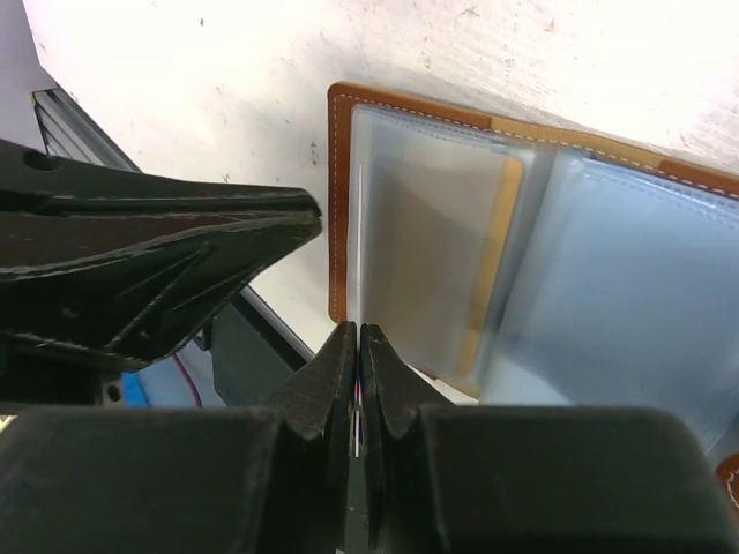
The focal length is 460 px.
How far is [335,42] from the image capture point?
0.166 metres

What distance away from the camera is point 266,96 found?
20.9 centimetres

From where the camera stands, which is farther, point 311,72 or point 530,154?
point 311,72

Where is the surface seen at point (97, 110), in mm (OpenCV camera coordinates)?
(-234, -143, 390)

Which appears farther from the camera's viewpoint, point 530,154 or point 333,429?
point 530,154

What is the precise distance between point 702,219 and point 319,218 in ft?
0.354

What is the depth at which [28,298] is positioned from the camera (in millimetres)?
123

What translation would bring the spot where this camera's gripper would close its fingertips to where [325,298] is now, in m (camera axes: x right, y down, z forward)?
(-0.019, -0.007, 0.087)

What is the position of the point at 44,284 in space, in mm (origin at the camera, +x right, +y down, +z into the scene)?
(-91, 3, 127)

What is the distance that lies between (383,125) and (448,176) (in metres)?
0.029

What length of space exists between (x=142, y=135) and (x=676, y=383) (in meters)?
0.355

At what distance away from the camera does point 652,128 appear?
106 mm

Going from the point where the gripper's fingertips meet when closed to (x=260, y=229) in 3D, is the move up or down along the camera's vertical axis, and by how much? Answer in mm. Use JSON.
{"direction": "up", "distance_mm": 34}

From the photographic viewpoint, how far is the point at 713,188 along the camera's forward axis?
98 mm

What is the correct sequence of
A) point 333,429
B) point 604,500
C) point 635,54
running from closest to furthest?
point 604,500, point 333,429, point 635,54

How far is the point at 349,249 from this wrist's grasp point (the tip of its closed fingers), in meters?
0.056

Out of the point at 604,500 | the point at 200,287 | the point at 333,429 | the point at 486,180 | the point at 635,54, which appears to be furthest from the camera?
the point at 200,287

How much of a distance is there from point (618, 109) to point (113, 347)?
161 millimetres

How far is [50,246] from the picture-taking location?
0.369ft

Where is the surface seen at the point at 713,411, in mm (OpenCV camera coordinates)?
(88, 35, 114)

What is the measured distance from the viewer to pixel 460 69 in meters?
0.135

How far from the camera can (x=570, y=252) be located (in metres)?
0.122

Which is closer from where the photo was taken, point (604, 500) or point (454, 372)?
point (604, 500)

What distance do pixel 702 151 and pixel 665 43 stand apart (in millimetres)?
25

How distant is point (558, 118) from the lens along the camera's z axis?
12.0cm

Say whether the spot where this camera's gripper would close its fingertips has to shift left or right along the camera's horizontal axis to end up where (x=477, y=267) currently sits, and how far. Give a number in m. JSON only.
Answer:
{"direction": "right", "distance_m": 0.039}

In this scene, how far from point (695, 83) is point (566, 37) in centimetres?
3.1
